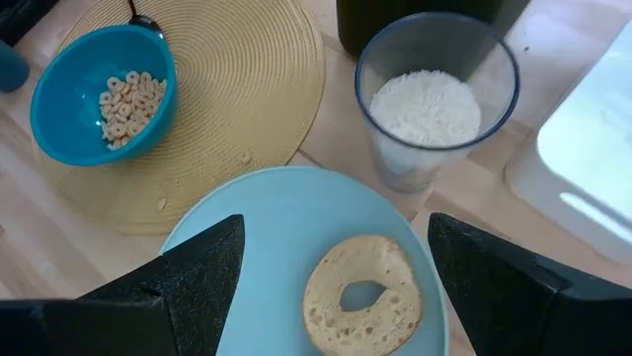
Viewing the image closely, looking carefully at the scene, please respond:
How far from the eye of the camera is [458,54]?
0.662 feet

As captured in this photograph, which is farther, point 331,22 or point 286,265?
point 331,22

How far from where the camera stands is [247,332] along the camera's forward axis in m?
0.295

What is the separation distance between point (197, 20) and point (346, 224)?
1.047 feet

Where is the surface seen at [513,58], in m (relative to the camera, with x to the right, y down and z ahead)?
(0.105, -0.062, 0.168)

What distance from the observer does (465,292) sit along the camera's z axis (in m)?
0.089

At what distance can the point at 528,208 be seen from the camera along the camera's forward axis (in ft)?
0.937

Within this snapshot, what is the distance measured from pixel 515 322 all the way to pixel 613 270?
0.282 m

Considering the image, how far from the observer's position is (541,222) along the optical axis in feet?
0.921

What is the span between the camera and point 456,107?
0.684 feet

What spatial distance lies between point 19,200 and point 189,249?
1.413 ft

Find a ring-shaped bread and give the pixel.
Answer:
(362, 294)

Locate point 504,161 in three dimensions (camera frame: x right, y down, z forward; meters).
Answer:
(0.179, -0.015, 0.301)

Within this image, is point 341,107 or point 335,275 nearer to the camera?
point 335,275

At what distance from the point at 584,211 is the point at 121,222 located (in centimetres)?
41.4

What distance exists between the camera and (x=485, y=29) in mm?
176

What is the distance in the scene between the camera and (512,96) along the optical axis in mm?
165

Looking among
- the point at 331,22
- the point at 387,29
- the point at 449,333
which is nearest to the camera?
the point at 387,29
